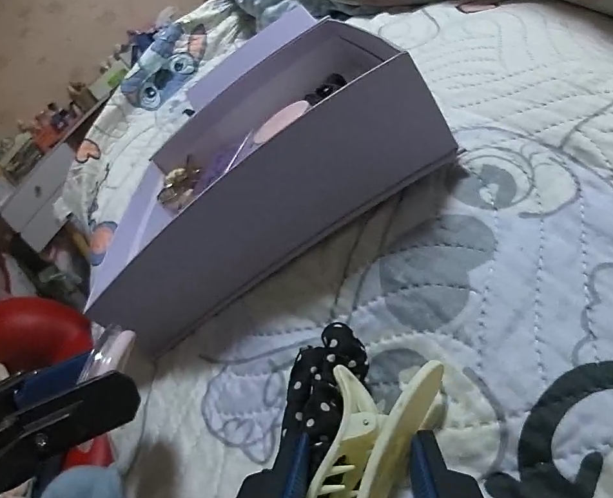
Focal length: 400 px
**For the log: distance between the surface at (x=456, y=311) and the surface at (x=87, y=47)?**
2114 mm

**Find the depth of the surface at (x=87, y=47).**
1565 mm

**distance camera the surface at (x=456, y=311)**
139 mm

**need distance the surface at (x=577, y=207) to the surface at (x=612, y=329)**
59 mm

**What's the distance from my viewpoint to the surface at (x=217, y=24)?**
833 mm

